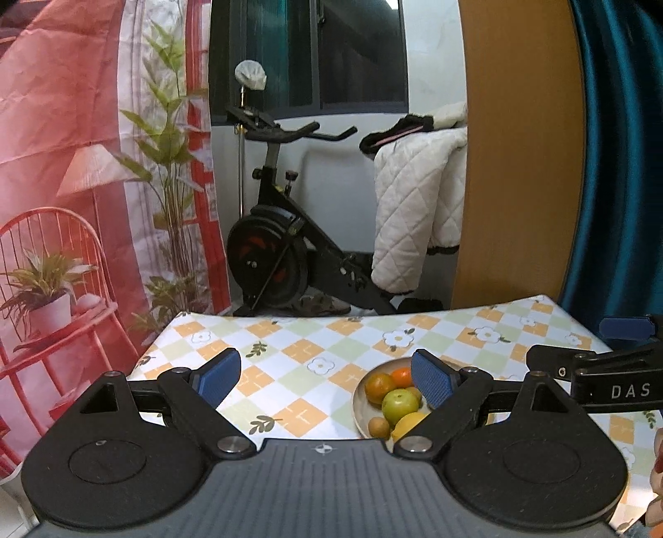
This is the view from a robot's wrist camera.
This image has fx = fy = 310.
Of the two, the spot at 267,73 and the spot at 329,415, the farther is the spot at 267,73.
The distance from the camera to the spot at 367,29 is 117 cm.
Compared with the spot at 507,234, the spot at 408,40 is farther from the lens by 35 cm.
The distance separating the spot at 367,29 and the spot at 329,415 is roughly 166 cm.
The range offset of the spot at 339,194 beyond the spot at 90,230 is 80 cm.
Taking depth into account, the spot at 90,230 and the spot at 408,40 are 142 cm apart.
